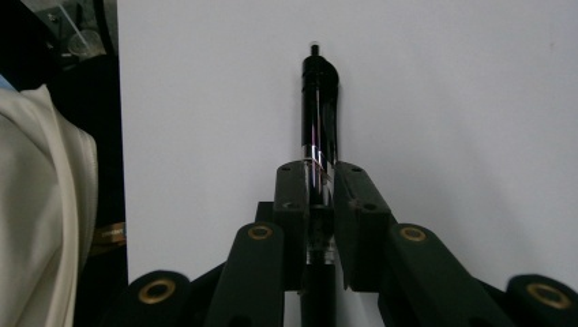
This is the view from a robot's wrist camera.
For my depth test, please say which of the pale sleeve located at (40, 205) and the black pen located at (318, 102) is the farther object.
The pale sleeve, it's more distant.
